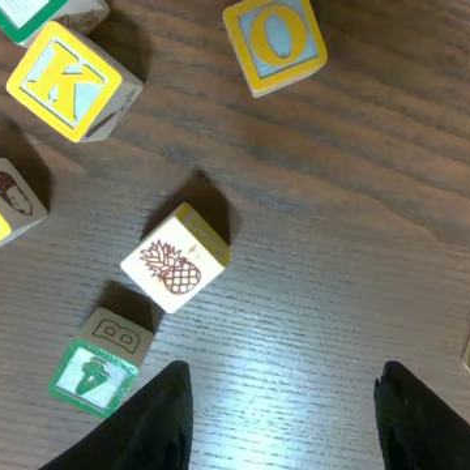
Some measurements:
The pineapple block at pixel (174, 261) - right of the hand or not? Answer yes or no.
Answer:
No.
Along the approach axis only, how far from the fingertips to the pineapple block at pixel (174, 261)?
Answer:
Looks like 7.2 cm.
